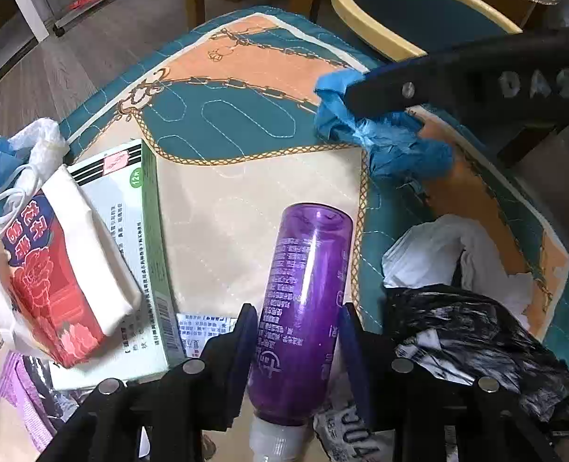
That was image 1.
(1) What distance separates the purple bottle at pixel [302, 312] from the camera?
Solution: 4.1 inches
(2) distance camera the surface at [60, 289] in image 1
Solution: 3.5 inches
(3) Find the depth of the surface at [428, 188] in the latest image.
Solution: 5.9 inches
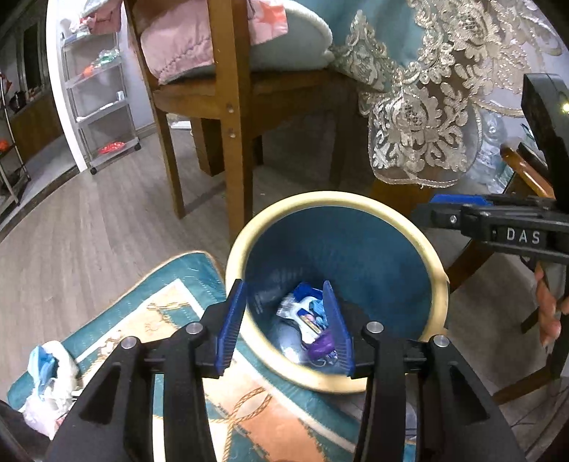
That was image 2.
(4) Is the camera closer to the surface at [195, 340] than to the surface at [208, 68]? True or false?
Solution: true
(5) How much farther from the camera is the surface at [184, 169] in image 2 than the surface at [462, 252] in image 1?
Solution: 29.2 inches
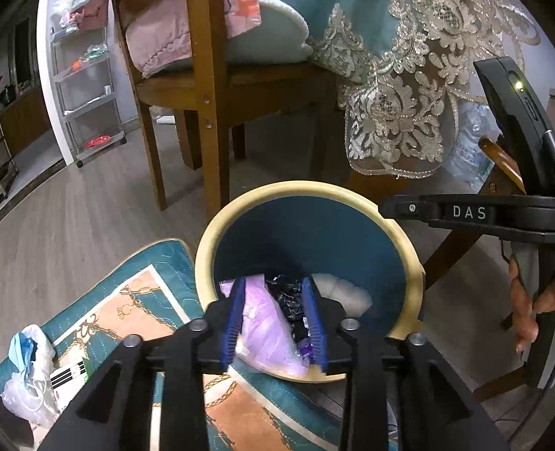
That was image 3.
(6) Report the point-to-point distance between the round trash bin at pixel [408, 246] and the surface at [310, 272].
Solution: 8.9 inches
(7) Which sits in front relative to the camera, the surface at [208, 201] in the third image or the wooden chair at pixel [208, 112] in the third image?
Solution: the wooden chair at pixel [208, 112] in the third image
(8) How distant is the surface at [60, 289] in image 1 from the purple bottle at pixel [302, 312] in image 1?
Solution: 3.9 inches
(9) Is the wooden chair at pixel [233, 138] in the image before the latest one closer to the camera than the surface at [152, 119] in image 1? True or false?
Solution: false
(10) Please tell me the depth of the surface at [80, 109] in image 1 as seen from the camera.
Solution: 7.0 inches
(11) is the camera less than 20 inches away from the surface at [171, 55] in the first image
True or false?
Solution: true
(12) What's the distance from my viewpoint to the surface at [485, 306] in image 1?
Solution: 3.8 inches
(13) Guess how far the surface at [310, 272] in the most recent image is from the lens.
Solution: 17.4 inches
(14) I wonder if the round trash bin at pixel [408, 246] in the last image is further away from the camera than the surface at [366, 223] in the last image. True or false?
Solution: false
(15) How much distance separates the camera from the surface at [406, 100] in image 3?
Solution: 8.2 inches
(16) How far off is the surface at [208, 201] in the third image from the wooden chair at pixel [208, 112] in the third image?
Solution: 7.1 inches
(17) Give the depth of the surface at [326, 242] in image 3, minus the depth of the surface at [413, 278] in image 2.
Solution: 4.0 inches
